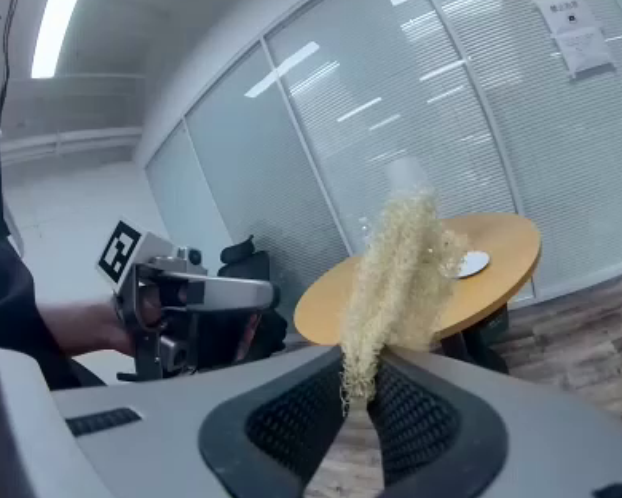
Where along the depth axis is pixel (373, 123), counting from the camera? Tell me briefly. Around 131.9 cm.
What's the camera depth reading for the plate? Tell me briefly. 60.1 cm or so.
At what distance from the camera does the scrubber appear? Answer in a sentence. It's about 9.8 cm away.
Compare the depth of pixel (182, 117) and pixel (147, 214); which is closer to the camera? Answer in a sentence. Pixel (182, 117) sits closer.
